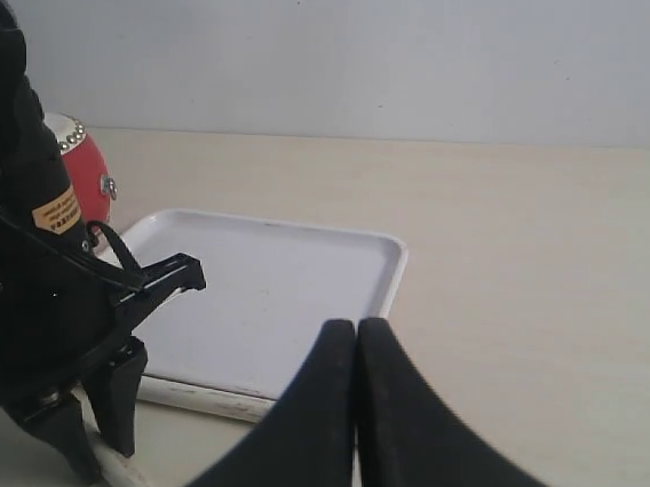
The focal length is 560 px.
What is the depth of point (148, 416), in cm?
34.6
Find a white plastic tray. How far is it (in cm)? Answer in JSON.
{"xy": [236, 340], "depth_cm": 39.8}
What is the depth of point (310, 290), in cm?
44.0
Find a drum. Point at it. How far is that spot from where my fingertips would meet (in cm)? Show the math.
Where the fingertips would meet: at (358, 358), depth ≈ 12.0 cm
Drum: at (94, 186), depth ≈ 49.1 cm
Ahead = object depth − fingertip depth = 49.1 − 12.0 = 37.1 cm
Right of the fingertips ≈ -22.4 cm
Down from the fingertips ≈ -4.5 cm
Straight-line distance = √(ahead² + right² + down²) = √(37.1² + (-22.4)² + (-4.5)²) = 43.6 cm
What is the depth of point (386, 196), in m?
0.567
